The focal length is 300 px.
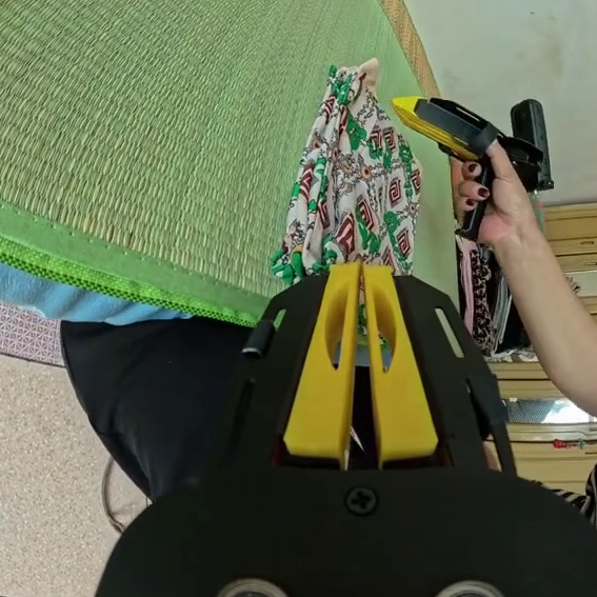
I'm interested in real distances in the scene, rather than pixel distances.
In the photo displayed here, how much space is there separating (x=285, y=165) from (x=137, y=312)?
23.1cm

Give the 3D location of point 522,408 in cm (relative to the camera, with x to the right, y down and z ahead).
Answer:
(161.2, 86.6, 171.1)

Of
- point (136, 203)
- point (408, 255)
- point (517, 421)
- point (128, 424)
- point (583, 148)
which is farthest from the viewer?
point (517, 421)

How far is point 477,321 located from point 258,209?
123.8 centimetres

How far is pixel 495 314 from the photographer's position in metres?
1.514

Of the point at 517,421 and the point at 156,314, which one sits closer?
the point at 156,314

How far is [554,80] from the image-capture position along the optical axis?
2.687 feet

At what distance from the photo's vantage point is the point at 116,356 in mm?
261

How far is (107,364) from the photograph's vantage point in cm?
26.0

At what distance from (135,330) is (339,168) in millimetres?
318

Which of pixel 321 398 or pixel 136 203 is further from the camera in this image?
pixel 136 203

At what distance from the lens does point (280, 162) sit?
33.0cm

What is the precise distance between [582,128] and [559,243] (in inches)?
38.65

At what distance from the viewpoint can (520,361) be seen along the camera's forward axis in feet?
6.030

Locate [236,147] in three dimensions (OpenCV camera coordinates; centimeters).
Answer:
(-6.7, -14.6, 27.2)

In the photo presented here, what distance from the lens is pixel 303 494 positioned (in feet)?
0.170

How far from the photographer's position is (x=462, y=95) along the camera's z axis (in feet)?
3.753

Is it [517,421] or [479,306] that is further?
[517,421]

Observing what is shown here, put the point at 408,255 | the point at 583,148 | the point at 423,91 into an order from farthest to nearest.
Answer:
the point at 583,148 > the point at 423,91 > the point at 408,255

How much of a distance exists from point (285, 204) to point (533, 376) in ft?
7.629

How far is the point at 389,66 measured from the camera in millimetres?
619

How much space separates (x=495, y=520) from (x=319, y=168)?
34.6cm

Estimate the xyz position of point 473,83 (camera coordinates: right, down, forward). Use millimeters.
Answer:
(822, -1074, 1052)
